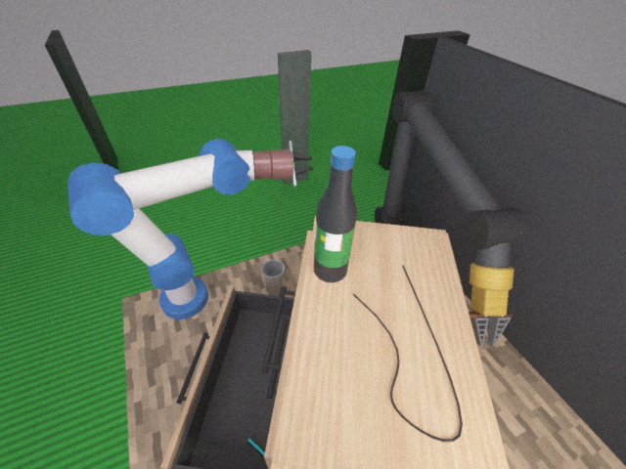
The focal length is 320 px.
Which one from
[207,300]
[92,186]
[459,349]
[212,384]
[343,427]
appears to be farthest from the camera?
[207,300]

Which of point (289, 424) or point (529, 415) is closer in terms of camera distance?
point (289, 424)

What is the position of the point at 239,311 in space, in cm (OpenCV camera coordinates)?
(-20.4, 21.2, 87.3)

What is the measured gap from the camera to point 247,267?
1017 millimetres

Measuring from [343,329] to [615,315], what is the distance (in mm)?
553

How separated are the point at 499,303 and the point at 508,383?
0.34 m

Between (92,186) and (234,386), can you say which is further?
(234,386)

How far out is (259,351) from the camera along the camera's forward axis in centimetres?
80.1

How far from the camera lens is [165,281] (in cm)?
76.4

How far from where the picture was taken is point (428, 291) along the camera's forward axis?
1.736 ft

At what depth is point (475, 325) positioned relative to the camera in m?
0.60

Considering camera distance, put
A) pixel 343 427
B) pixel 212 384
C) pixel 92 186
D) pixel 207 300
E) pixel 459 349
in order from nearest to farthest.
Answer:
pixel 343 427, pixel 459 349, pixel 92 186, pixel 212 384, pixel 207 300

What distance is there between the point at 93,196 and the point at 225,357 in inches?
18.51

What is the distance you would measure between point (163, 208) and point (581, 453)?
2.64m

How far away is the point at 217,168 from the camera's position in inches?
28.66

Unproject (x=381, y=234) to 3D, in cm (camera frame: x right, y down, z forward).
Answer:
(13.6, 0.1, 62.2)

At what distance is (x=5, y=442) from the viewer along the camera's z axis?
4.548ft

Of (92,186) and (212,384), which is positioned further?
(212,384)

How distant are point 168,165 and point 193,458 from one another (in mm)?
608

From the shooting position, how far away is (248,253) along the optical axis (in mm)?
2213

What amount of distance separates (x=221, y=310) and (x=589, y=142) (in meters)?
0.83

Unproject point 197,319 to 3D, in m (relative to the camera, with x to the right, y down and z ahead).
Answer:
(-0.322, 0.238, 0.878)

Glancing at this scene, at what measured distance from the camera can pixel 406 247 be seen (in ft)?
1.97
